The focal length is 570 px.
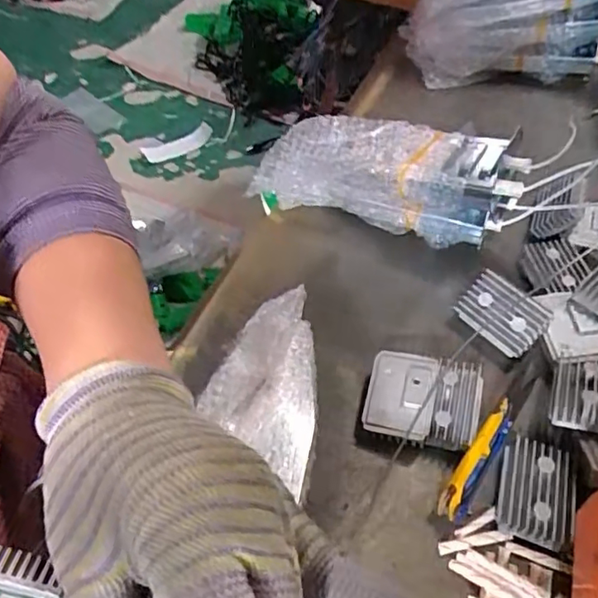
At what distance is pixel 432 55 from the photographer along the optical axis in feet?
1.634

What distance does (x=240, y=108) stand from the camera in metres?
1.623

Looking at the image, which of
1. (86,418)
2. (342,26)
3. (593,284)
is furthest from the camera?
(342,26)

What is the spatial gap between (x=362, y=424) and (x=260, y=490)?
122 mm

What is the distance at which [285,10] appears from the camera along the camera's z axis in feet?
5.132

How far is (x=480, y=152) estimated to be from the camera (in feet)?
1.148

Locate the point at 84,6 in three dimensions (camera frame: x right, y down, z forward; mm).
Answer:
(-687, -939, 1828)

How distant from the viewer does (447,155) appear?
1.173 ft

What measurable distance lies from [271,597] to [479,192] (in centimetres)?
25.1

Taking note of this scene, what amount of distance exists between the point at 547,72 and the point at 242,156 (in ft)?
3.700

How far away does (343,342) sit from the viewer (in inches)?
12.78

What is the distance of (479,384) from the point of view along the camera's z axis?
30.5cm

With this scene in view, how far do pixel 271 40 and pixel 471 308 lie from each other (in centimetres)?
151.6

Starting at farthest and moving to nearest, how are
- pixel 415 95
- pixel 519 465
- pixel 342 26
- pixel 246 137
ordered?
pixel 246 137, pixel 342 26, pixel 415 95, pixel 519 465

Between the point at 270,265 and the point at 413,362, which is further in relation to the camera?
the point at 270,265

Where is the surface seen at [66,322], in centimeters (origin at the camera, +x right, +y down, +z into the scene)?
(-10.3, 1.0, 25.2)

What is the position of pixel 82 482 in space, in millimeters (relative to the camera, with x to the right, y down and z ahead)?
(-69, 58, 180)

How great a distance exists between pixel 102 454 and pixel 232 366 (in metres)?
0.115

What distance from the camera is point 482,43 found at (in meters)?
0.484

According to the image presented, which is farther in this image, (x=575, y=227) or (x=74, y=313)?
(x=575, y=227)

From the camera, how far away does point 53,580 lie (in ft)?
0.673

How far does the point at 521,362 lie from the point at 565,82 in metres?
0.314
